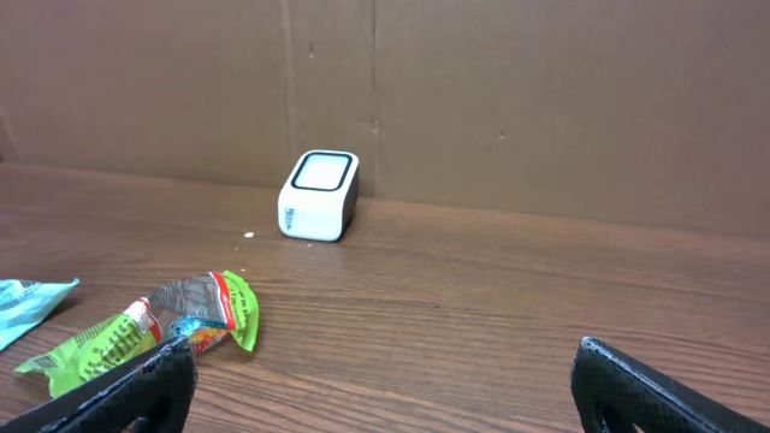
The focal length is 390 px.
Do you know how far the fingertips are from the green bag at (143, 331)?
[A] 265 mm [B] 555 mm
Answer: A
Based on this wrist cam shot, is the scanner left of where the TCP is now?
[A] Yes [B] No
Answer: A
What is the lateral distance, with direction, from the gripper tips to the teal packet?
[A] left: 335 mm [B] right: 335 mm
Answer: A
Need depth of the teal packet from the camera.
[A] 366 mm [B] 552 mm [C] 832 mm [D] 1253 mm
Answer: A
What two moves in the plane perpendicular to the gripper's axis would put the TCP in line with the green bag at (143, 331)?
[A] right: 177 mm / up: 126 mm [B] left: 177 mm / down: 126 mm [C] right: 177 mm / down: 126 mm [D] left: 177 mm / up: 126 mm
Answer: B
